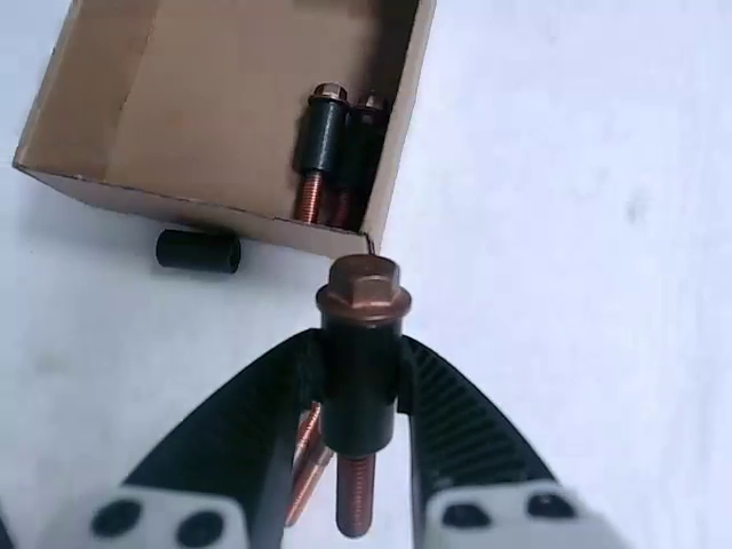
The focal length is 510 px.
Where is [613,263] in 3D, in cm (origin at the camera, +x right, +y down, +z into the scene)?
(11.1, -0.5, 24.0)

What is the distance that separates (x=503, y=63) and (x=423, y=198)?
0.083 meters

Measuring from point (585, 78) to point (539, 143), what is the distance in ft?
0.140

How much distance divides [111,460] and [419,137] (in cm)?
20.9

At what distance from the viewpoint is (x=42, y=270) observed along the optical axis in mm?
254

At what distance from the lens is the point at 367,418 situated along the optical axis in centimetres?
13.2

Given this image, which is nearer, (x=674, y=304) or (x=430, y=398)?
(x=430, y=398)

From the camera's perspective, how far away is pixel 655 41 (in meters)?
0.262

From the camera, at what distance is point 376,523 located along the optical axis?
223 mm

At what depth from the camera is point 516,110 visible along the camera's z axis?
0.850 ft

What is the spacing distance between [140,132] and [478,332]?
197 millimetres

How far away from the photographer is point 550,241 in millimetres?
244

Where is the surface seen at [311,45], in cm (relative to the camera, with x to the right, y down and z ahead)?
(-3.3, -12.1, 27.2)

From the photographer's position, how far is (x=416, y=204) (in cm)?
25.1

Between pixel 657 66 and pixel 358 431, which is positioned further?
pixel 657 66

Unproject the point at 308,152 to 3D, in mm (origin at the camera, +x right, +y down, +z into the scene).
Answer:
(-31, -57, 240)

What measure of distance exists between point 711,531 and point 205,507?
0.229m

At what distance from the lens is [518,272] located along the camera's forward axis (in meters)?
0.242

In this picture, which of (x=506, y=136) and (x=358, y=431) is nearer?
(x=358, y=431)

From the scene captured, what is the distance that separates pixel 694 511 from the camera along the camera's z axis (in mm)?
218

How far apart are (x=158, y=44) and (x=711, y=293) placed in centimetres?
30.2
